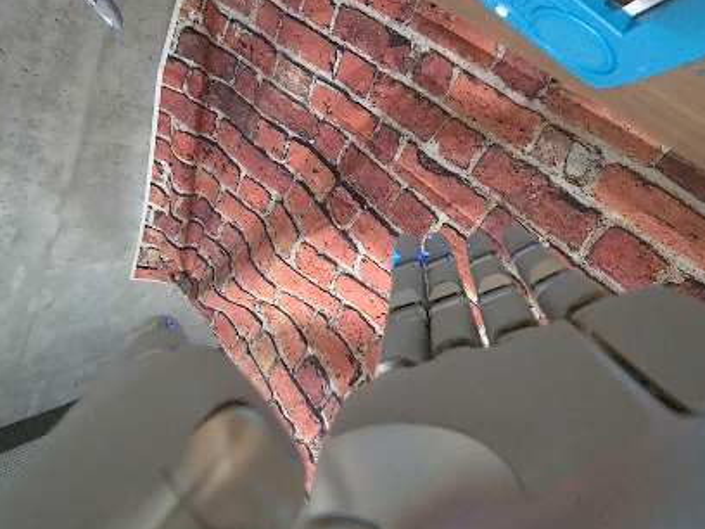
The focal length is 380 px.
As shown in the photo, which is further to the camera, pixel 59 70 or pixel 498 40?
pixel 59 70

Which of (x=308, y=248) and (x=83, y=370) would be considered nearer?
(x=308, y=248)

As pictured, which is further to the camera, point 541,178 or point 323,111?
point 323,111

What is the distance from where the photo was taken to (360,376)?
740mm

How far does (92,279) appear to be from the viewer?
1215mm

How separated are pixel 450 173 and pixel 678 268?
1.097 feet

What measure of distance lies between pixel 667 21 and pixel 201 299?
105.1 centimetres

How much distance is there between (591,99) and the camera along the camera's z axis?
51.4 cm

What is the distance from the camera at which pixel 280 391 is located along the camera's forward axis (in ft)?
2.858

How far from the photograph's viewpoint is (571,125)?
0.526 m

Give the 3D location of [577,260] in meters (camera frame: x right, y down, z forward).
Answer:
(0.314, -0.005, 0.504)

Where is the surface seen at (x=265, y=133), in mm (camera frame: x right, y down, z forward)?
(-197, -278, 912)

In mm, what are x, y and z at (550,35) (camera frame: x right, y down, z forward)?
(138, -146, 251)

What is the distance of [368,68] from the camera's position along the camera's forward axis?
741mm

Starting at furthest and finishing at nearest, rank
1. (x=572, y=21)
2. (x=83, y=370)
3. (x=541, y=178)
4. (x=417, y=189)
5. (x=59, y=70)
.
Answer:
(x=83, y=370)
(x=59, y=70)
(x=417, y=189)
(x=541, y=178)
(x=572, y=21)

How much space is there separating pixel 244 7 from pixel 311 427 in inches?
34.21

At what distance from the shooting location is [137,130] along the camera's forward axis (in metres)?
1.013

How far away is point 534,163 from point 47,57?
930 millimetres

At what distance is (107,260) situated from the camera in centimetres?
120.9

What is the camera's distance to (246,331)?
3.257 ft

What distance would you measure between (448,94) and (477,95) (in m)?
0.056

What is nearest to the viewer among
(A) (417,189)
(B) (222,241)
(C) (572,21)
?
(C) (572,21)

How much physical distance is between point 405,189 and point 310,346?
0.381 meters
